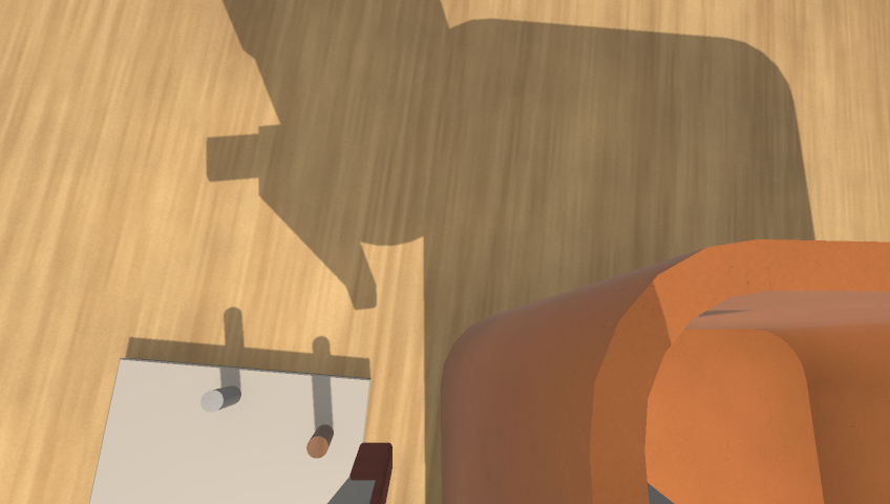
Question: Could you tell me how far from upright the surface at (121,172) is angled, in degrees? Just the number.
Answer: 90

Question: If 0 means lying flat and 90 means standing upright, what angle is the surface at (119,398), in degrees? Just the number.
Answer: 0

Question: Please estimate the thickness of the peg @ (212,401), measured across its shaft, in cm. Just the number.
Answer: 0.6

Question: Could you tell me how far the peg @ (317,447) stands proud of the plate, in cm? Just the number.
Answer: 2.7

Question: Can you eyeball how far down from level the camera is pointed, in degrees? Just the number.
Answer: 76

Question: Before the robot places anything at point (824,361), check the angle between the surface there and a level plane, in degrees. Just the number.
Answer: 90

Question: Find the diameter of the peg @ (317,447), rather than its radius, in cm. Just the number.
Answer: 0.6

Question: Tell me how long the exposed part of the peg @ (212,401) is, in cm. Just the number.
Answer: 2.3

